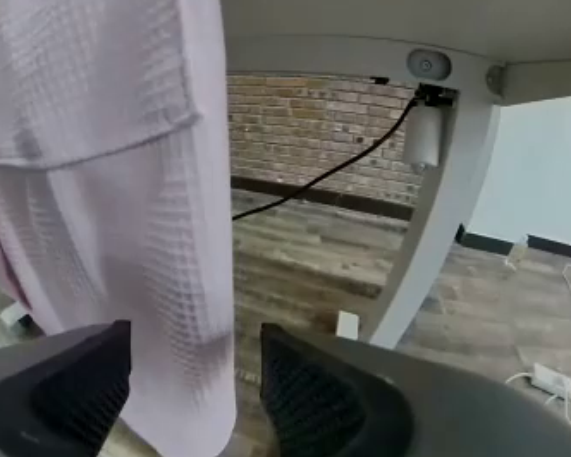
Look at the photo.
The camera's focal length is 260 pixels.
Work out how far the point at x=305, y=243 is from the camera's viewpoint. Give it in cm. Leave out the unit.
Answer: 134
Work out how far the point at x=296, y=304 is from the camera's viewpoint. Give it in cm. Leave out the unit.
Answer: 100
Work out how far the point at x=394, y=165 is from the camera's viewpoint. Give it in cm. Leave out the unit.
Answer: 156
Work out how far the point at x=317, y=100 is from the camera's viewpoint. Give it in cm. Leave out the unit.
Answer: 145
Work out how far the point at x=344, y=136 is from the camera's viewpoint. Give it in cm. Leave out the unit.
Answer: 153
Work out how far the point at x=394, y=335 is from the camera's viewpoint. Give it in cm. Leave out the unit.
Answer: 47
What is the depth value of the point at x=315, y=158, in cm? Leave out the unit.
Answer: 162
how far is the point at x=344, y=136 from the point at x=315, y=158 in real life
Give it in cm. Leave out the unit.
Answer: 22
